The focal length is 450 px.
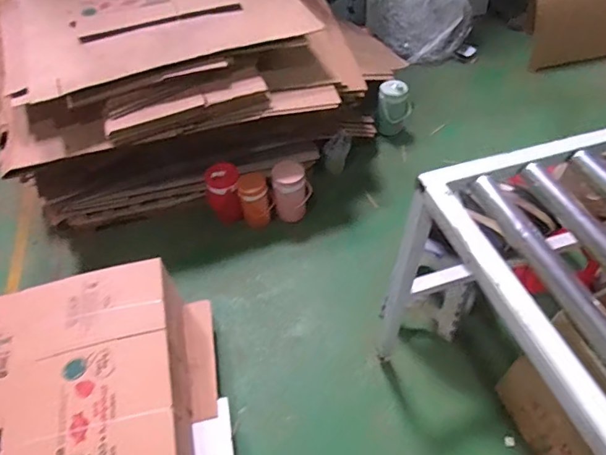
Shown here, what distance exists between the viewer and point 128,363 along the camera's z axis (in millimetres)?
1188

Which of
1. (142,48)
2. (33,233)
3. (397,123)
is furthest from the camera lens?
(397,123)

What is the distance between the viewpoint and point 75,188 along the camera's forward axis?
175.1 centimetres

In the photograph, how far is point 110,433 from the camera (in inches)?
42.86

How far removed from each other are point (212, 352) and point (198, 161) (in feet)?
2.592

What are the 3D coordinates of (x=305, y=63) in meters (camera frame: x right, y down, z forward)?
(0.010, -0.617, 1.681)

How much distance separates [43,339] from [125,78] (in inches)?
33.53

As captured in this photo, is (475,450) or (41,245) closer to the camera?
(475,450)

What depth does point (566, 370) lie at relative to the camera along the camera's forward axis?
25.38 inches

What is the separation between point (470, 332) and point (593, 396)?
940mm

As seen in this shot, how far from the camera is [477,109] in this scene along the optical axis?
7.510 ft

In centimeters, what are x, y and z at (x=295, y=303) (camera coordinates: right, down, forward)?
(-2.9, 28.6, 167.7)

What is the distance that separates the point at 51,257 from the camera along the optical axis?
1910mm

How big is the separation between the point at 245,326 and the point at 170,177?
0.703 m

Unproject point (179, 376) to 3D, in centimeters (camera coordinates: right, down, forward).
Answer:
(-37.2, 44.8, 134.3)

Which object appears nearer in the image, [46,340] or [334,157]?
[46,340]

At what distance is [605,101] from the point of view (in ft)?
7.550

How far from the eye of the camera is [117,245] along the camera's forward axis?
193.4 centimetres

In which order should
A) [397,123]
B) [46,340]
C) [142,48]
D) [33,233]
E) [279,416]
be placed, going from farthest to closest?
[397,123] → [33,233] → [142,48] → [279,416] → [46,340]

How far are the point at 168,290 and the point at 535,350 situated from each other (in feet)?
3.756

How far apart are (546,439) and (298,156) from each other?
139.5 cm

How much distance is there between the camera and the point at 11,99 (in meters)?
1.543

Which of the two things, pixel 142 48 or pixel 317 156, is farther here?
pixel 317 156
